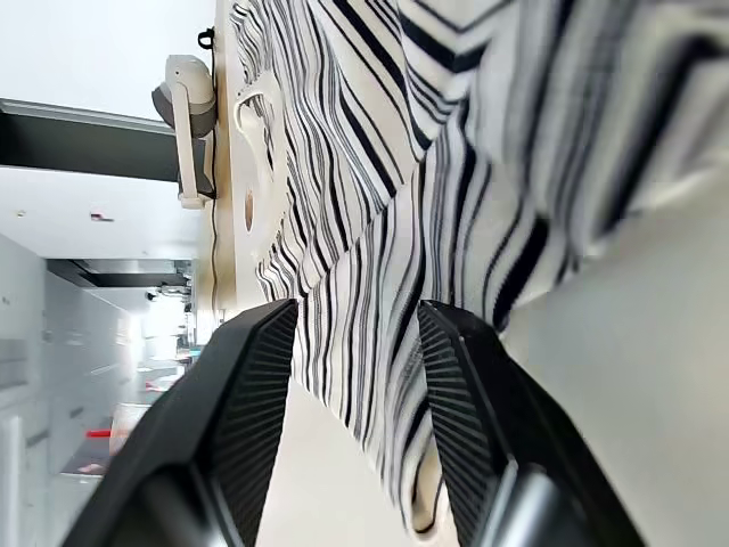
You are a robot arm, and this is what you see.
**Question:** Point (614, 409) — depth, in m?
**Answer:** 0.073 metres.

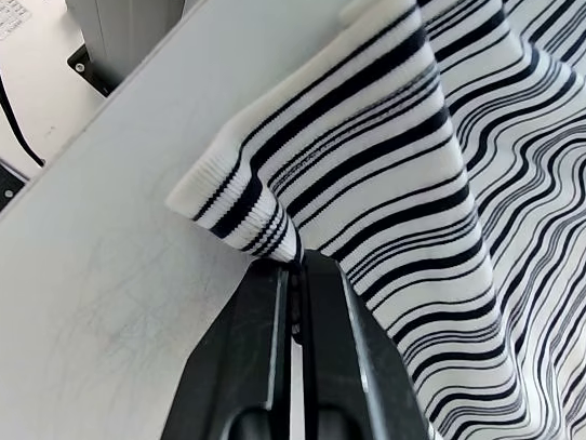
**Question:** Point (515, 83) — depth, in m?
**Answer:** 0.106 metres.

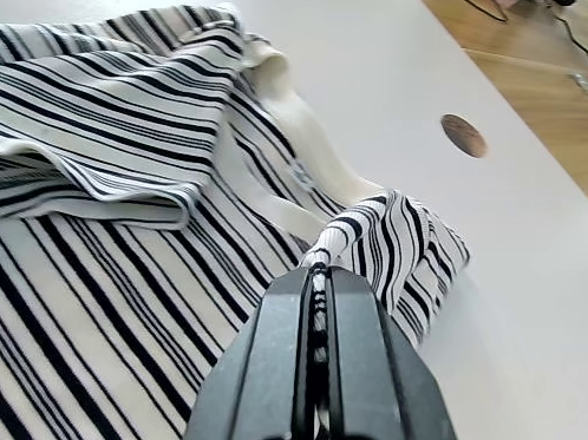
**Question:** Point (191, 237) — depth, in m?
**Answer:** 0.156 metres.

